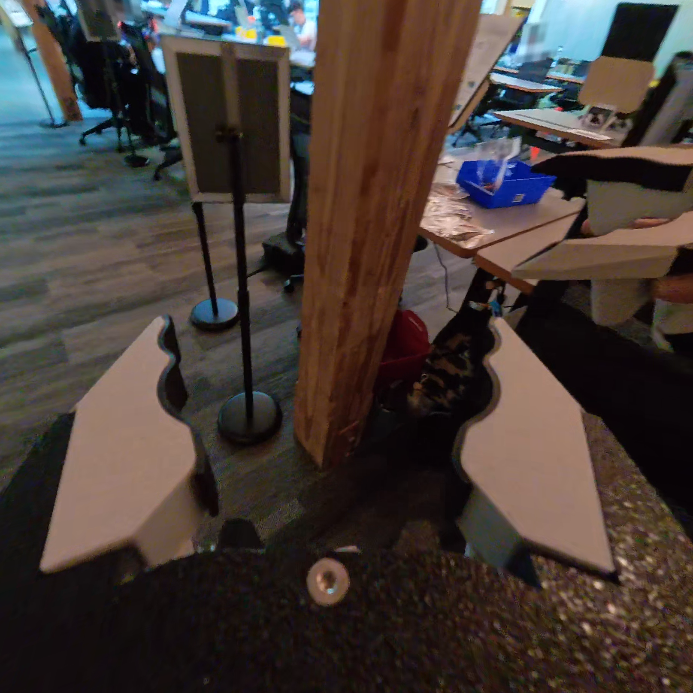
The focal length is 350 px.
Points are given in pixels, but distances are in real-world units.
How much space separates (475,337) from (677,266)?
3.517 ft

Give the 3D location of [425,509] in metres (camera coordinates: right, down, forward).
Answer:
(0.269, 0.564, 1.213)

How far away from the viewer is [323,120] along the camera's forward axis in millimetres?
575

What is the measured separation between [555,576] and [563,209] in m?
1.660

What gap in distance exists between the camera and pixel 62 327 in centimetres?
157.9

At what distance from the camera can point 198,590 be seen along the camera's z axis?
4.8 centimetres

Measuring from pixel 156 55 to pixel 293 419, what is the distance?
11.177 feet

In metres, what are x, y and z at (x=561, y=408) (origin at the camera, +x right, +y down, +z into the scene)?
(0.053, 0.015, 0.088)

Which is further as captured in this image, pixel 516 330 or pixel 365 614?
pixel 516 330

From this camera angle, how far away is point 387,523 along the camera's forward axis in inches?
45.63

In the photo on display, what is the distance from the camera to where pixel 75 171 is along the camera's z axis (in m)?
2.807

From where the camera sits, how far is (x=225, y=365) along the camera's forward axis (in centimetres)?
155.2

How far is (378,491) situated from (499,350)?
1.236 meters

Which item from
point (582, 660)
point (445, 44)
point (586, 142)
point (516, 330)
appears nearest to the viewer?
point (582, 660)

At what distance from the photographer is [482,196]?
1.291 meters

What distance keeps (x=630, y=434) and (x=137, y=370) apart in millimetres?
678

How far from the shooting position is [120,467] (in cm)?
6.8

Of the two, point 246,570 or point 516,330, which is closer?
point 246,570

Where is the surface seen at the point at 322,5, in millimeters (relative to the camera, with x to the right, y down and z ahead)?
(-35, -490, 493)

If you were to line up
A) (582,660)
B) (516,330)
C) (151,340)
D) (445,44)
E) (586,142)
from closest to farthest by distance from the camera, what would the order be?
(582,660) < (151,340) < (445,44) < (516,330) < (586,142)

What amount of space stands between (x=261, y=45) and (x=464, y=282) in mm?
1921

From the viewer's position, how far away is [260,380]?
1.511m

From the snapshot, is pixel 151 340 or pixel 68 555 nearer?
pixel 68 555
